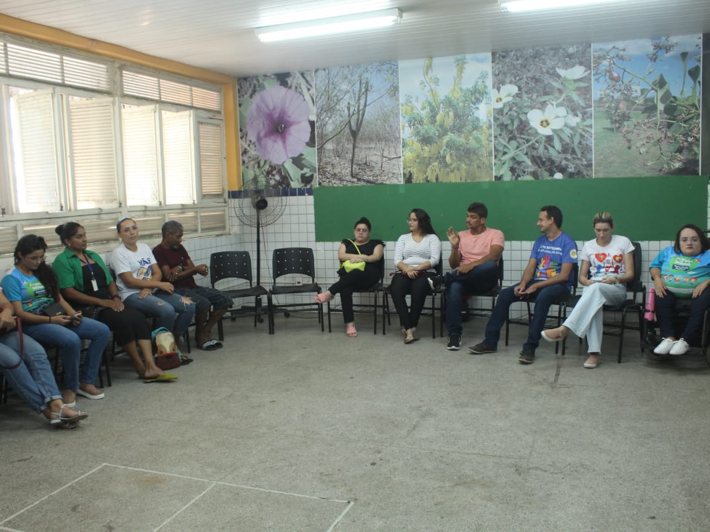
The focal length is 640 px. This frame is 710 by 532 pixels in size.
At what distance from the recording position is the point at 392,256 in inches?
273

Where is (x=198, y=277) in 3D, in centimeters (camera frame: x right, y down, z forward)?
(-167, 12, 684)

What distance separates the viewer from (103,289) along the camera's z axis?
4.88 metres

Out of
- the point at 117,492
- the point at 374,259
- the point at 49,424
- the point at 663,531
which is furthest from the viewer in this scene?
the point at 374,259

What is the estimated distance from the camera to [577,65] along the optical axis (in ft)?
19.9

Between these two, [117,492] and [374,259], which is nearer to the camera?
[117,492]

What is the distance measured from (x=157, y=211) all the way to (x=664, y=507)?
17.1ft

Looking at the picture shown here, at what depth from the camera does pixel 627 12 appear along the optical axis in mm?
4982

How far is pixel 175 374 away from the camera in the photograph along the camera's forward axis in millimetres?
4879

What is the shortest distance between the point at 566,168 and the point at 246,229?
141 inches

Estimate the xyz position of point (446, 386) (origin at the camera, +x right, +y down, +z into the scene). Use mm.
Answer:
(624, 826, 4404)

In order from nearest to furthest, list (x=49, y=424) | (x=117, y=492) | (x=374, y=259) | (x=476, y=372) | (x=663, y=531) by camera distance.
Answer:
(x=663, y=531)
(x=117, y=492)
(x=49, y=424)
(x=476, y=372)
(x=374, y=259)

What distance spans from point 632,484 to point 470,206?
11.3 feet

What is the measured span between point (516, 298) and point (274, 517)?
321 centimetres

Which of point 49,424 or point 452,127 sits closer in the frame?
point 49,424

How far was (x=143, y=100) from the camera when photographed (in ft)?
20.5

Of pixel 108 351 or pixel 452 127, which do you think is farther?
pixel 452 127

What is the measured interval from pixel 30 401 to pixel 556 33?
5.01 metres

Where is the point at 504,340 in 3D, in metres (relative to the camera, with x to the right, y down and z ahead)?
(1.31, 0.66, 5.66)

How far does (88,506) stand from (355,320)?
412 cm

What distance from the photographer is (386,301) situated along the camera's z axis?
20.2ft

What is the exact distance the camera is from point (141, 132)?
20.7ft

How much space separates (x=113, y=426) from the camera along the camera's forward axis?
12.5 ft
